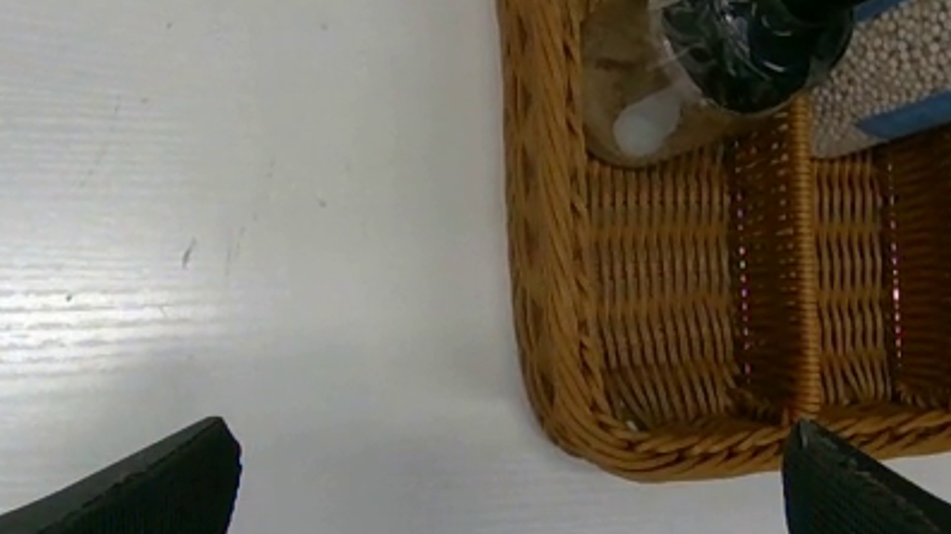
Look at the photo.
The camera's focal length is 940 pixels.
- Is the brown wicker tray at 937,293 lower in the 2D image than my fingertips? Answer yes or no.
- no
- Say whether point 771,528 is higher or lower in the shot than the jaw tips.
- lower
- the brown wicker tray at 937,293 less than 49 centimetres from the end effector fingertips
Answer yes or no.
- yes
